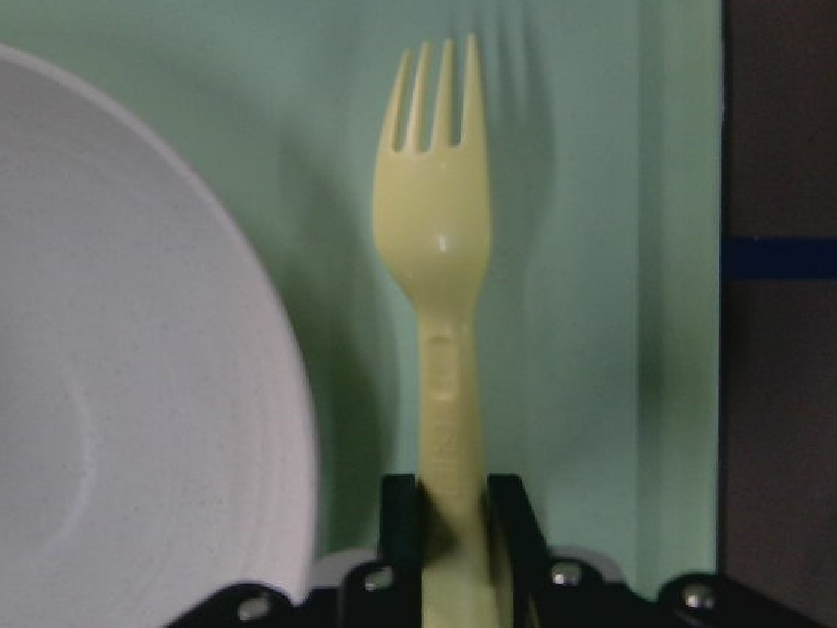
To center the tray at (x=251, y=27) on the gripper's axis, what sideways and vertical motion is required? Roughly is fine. The sideways and vertical offset from the gripper's axis to the tray at (x=251, y=27) is 5 cm left and 11 cm up.
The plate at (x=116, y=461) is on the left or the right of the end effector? Horizontally, the plate at (x=116, y=461) is offset from the gripper to the left.
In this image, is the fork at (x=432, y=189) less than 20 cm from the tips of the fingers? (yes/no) yes
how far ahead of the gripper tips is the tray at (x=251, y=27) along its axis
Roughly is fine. Moving straight along its axis, the tool tip reaches the level of the tray at (x=251, y=27) after 2 cm.
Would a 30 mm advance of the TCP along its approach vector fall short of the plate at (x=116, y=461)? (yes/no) no
